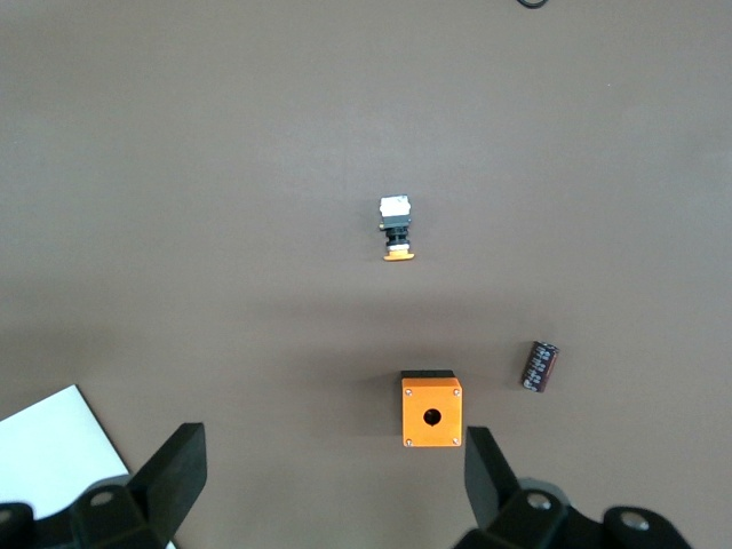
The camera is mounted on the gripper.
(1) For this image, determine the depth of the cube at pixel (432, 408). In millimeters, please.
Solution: around 542 mm
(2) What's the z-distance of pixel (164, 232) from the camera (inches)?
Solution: around 23 in
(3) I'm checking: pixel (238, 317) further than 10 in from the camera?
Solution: yes
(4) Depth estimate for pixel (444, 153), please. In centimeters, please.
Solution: around 56 cm
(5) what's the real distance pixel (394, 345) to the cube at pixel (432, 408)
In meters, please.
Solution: around 0.10 m
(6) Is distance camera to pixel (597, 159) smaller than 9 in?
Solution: no
